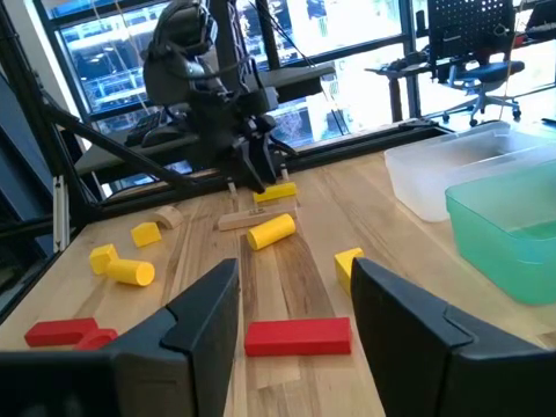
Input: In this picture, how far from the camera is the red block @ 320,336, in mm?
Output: ~312 mm
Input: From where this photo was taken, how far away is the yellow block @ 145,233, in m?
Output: ~0.588 m
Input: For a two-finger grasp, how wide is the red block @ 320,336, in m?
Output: ~0.029 m
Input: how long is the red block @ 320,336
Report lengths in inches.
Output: ~3.5 in
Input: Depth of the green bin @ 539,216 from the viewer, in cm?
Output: ~40.8 cm
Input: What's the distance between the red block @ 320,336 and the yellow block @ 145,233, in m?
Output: ~0.368 m
